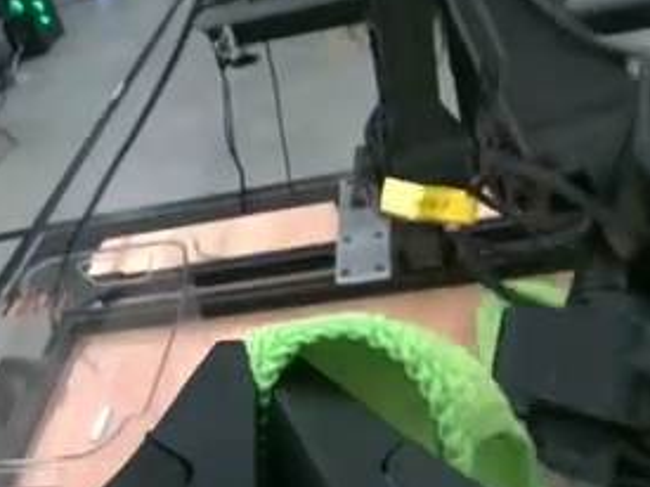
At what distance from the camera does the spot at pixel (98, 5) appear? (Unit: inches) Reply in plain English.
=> From the lens, the spot at pixel (98, 5) is about 214.9 inches away.
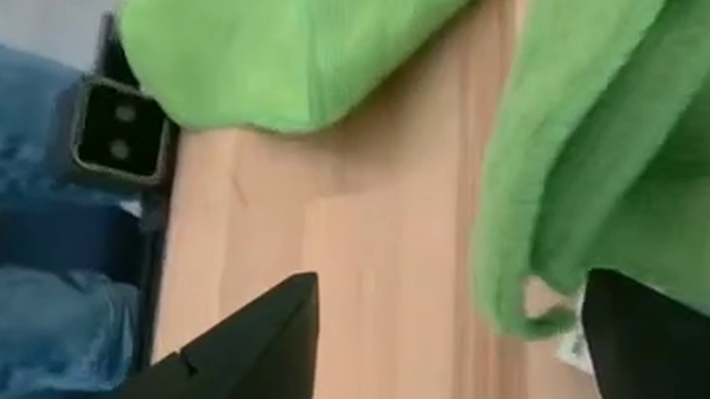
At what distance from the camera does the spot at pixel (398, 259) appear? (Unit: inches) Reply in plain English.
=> From the lens, the spot at pixel (398, 259) is about 8.6 inches away.
